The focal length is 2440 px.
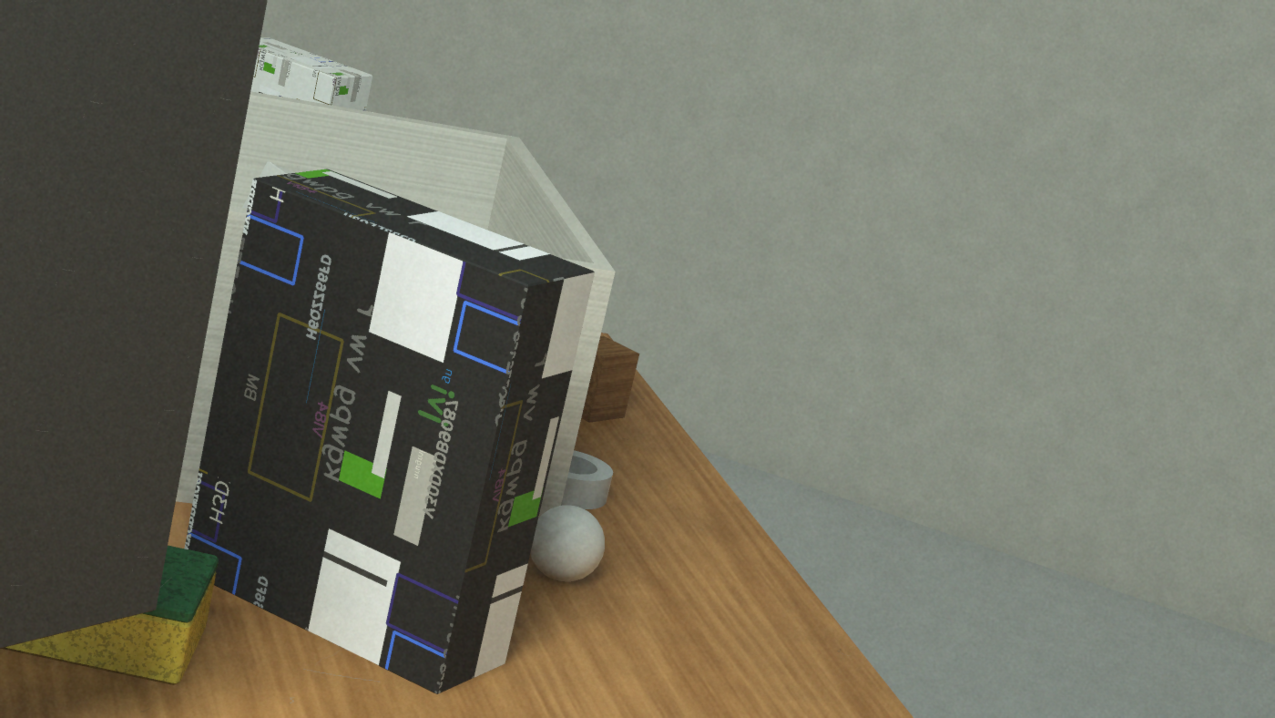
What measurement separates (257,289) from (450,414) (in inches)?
5.00

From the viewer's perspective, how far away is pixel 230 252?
51.84 inches

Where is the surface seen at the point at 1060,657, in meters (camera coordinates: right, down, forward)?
(0.667, 0.470, 3.849)

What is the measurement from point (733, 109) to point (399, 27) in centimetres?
65.4

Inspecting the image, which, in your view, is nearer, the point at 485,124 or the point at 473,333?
the point at 473,333

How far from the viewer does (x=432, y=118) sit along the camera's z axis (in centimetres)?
447.2

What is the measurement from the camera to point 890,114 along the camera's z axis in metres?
4.173

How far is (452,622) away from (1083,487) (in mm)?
3119

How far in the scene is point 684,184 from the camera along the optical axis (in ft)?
14.198

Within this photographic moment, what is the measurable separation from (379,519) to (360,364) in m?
0.078

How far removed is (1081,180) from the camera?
4.083 metres

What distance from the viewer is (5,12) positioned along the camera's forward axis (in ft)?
2.856

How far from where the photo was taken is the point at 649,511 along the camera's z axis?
151.3cm

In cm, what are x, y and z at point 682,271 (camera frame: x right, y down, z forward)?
(8.1, -15.7, 436.2)

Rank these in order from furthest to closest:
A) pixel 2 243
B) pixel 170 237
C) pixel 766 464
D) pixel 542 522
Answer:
1. pixel 766 464
2. pixel 542 522
3. pixel 170 237
4. pixel 2 243

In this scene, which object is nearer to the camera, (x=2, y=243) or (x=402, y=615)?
(x=2, y=243)

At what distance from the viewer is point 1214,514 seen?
4.118 m

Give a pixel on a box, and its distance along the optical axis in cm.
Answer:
[384, 423], 119.2 cm
